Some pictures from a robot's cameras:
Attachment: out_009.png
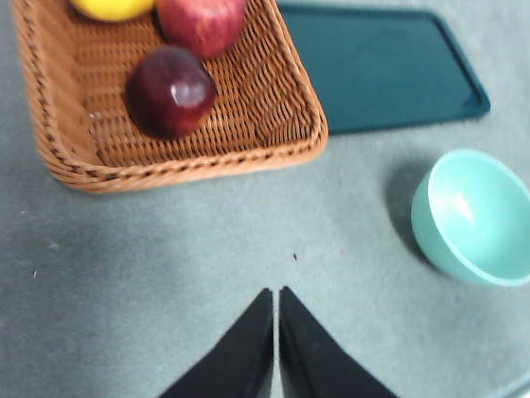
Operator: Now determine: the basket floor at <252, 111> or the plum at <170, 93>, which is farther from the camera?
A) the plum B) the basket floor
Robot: B) the basket floor
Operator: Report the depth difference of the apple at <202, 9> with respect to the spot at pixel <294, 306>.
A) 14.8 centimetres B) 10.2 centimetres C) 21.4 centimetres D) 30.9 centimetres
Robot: C) 21.4 centimetres
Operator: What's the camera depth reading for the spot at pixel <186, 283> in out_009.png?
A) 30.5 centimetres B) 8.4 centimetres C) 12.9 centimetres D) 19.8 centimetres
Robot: A) 30.5 centimetres
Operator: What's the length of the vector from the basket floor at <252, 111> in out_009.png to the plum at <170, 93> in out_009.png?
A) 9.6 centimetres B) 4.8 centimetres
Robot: A) 9.6 centimetres
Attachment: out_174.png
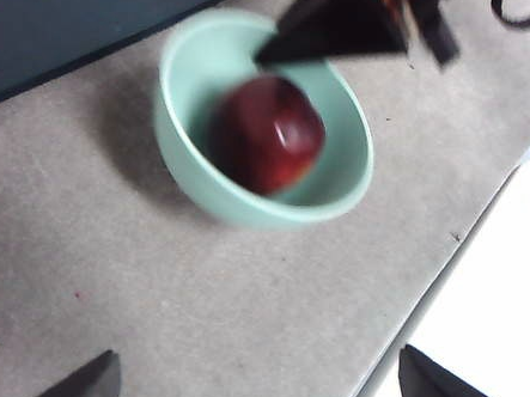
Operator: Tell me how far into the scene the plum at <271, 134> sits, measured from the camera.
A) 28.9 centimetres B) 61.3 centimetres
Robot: A) 28.9 centimetres
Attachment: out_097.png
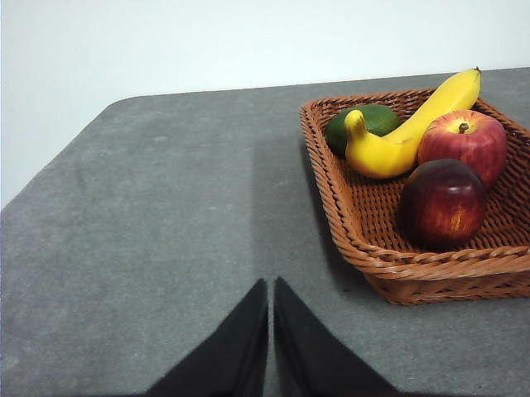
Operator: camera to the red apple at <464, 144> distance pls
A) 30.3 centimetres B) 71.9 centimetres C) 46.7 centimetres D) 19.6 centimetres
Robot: A) 30.3 centimetres
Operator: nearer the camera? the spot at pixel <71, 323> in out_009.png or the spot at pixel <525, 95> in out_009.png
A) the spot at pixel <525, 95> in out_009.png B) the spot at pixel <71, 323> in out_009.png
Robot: B) the spot at pixel <71, 323> in out_009.png
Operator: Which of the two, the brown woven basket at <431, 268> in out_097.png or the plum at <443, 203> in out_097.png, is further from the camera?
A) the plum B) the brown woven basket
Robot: A) the plum
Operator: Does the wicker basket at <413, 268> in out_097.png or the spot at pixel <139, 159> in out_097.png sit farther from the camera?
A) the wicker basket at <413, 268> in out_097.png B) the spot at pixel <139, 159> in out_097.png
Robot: B) the spot at pixel <139, 159> in out_097.png
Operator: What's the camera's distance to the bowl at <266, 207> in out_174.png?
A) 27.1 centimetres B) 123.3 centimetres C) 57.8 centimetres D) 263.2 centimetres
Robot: A) 27.1 centimetres
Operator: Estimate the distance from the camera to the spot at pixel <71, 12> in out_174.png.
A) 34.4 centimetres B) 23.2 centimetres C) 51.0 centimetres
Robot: A) 34.4 centimetres
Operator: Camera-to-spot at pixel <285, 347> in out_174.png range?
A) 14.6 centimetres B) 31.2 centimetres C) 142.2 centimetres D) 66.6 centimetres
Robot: B) 31.2 centimetres
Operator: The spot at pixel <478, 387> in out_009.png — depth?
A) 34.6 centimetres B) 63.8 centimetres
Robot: A) 34.6 centimetres
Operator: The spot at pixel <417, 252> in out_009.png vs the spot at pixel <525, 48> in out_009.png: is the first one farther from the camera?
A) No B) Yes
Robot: A) No
